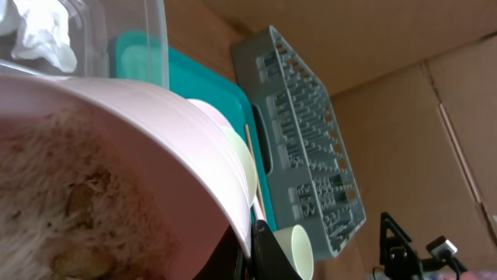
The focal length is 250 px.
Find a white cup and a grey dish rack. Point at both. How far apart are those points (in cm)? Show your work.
White cup: at (292, 238), depth: about 34.9 cm
Grey dish rack: at (316, 202), depth: about 44.8 cm
Offset in the image plane: about 6.5 cm
Depth offset = 44.8 - 34.9 = 9.9 cm
Total distance = sqrt(offset in the image plane^2 + depth offset^2) = sqrt(6.5^2 + 9.9^2) = 11.8 cm
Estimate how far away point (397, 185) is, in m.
1.019
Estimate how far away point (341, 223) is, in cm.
73.7
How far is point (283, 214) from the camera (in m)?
0.473
